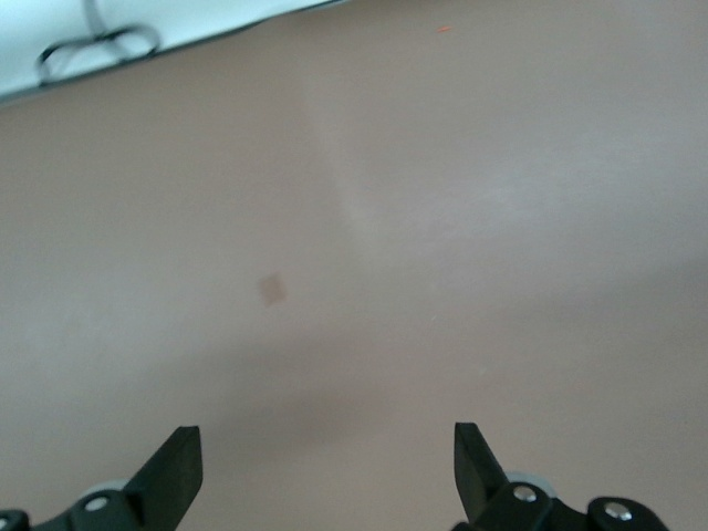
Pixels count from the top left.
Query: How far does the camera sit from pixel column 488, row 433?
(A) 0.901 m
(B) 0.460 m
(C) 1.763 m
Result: B
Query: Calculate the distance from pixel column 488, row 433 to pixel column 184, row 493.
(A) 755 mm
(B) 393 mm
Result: B
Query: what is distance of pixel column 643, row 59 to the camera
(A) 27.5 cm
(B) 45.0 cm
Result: B
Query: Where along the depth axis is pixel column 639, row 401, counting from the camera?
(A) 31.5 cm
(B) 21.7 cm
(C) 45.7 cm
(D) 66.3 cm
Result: C
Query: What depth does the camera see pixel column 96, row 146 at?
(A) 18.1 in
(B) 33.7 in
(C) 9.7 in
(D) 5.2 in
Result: A
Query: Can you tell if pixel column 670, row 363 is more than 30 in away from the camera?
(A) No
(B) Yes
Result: A
